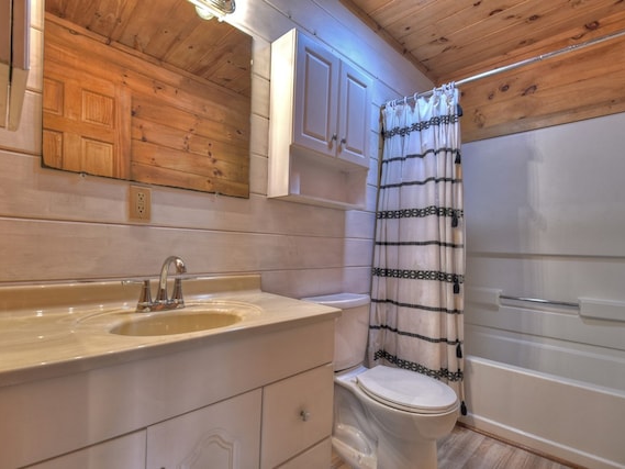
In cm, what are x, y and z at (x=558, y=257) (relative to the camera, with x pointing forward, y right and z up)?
(212, 161, -15)

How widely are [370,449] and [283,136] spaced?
1.47 m

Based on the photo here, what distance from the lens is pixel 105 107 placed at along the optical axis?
0.96 m

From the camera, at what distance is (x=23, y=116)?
0.83 m

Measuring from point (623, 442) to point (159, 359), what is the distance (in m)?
2.03

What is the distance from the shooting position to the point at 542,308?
217 centimetres

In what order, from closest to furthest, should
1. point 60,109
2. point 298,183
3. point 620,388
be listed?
1. point 60,109
2. point 298,183
3. point 620,388

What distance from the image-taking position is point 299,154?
1.51 metres

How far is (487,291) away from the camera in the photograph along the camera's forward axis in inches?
93.1

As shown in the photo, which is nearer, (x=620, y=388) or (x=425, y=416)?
(x=425, y=416)

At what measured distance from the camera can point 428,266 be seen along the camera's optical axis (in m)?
1.73

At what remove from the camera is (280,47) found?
141 cm

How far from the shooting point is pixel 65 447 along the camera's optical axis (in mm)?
528

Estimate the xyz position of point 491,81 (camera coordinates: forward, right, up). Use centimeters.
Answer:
(233, 130, 112)

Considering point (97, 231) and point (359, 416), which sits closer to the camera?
point (97, 231)

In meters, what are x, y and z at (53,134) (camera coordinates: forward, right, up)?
(0.87, -0.76, 0.29)

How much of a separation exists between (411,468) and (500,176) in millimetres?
1997

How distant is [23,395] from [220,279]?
29.2 inches

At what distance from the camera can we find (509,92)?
7.47ft

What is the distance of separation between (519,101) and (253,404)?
2556 millimetres

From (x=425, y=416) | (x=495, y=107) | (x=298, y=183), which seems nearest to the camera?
(x=425, y=416)

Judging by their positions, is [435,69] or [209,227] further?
[435,69]

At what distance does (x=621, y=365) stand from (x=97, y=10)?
3.05 metres
